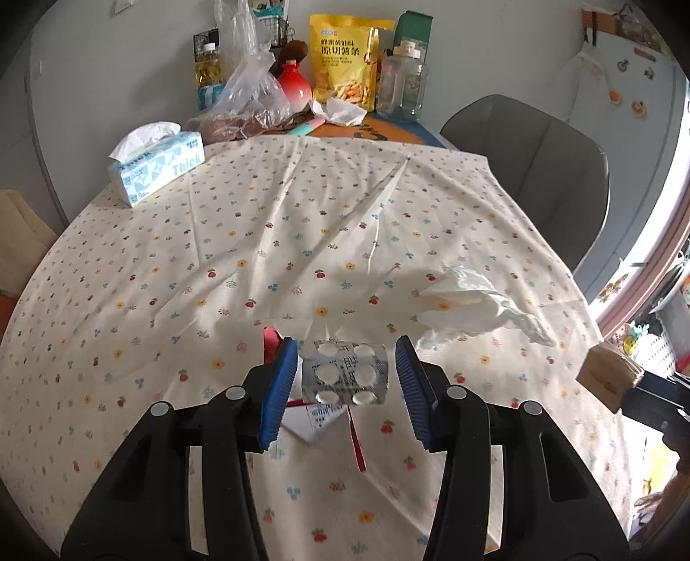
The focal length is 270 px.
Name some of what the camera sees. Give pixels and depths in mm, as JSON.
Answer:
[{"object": "silver pill blister pack", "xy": [345, 376], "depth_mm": 107}, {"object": "tissue box", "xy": [158, 166], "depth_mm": 269}, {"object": "flowered tablecloth", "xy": [242, 242], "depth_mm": 220}, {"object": "yellow snack bag", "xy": [345, 61], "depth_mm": 482}, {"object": "crumpled white tissue", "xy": [475, 309], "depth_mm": 145}]

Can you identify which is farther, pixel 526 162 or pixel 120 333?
pixel 526 162

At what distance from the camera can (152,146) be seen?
0.27 metres

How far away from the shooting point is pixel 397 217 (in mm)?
260

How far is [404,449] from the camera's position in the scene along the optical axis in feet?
0.38

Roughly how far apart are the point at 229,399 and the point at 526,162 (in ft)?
2.41

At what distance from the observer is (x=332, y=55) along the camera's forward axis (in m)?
0.46

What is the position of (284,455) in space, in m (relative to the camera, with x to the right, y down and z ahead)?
(-0.030, 0.090, 0.109)

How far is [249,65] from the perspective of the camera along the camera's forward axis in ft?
1.23

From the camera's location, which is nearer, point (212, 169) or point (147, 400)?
point (147, 400)

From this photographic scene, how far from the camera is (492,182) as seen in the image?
369mm

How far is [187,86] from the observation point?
62.5cm

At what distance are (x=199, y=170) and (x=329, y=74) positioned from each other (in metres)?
0.40

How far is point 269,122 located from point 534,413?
53.9 cm

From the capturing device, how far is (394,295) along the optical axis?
18.9cm

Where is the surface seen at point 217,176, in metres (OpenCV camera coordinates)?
(-0.171, -0.134, 0.309)

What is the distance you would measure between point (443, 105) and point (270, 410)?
38.79 inches

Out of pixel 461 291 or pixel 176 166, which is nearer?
pixel 461 291
